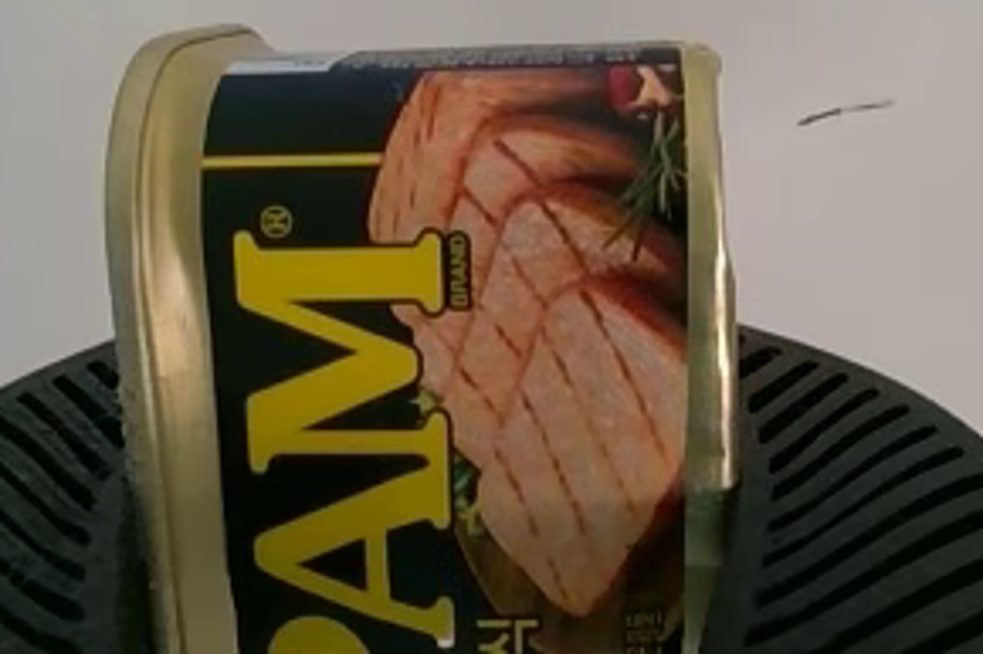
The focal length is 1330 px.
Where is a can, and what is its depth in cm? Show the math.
Pixel: (422, 282)
Opposite edges: (147, 530), (725, 494)
Size in the image = sqrt((725 - 147)^2 + (530 - 494)^2) = 579 px
True size: about 4.6 cm
Depth = focal length * true size / size in the image = 1330 * 4.6 / 579 = 10.6 cm
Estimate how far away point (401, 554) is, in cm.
10.6
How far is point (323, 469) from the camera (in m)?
0.105
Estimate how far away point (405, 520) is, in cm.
10.6
